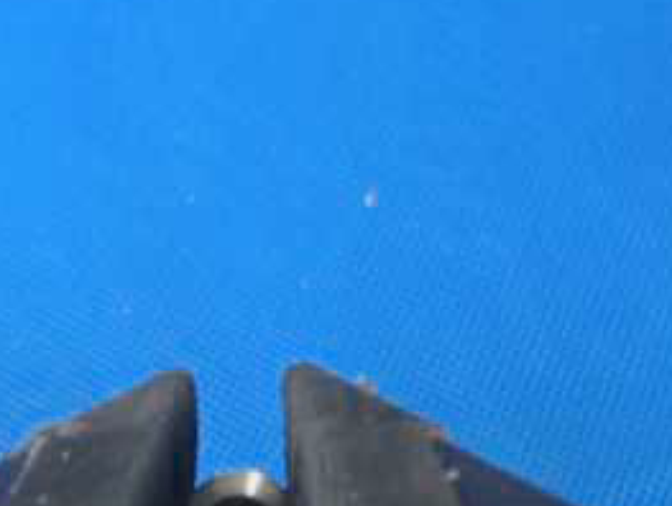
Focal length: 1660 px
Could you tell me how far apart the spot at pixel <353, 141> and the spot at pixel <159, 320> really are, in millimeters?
44 mm.

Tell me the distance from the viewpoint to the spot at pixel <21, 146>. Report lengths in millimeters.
250 mm.

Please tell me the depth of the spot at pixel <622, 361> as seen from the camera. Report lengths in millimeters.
237 mm.

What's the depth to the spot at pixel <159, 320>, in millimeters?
234 mm.

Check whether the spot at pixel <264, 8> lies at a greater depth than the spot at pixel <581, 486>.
Yep.

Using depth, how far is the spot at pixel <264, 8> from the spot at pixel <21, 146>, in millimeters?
48 mm.

